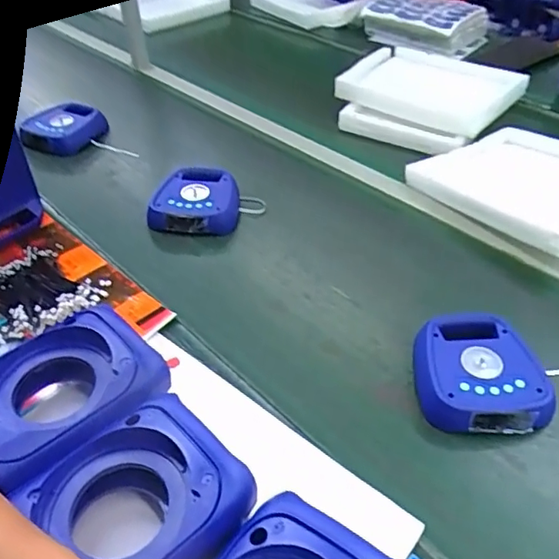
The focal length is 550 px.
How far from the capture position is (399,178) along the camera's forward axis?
1.022m

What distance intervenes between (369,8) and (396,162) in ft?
1.374

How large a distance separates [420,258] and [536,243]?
0.565 ft

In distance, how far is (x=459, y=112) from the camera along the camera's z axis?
1.015 meters

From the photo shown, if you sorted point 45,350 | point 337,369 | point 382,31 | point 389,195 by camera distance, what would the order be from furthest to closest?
point 382,31 > point 389,195 > point 337,369 > point 45,350

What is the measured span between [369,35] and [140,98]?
22.19 inches

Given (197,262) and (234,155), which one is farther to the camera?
(234,155)

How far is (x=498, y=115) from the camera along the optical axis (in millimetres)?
1041

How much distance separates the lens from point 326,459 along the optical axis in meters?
0.637

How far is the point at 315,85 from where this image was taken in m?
1.186

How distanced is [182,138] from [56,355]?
685 millimetres

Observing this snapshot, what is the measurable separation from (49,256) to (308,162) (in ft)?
1.668

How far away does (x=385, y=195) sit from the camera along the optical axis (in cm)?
100.1

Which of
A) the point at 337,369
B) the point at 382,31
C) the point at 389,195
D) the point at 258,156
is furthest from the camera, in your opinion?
the point at 382,31

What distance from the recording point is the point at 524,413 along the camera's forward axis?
648mm

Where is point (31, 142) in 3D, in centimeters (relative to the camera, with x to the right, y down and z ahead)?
(-47.6, -26.4, 105.7)

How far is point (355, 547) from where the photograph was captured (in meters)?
0.476

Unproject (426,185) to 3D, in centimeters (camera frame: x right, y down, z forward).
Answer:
(25.8, -16.5, 96.3)

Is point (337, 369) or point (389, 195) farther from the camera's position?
point (389, 195)

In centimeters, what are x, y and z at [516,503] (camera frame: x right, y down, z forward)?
(26.5, 25.1, 61.6)

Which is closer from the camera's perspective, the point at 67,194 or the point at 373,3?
the point at 67,194

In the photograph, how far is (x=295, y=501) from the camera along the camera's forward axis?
1.677 feet

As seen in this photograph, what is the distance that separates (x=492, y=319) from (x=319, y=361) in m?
0.242
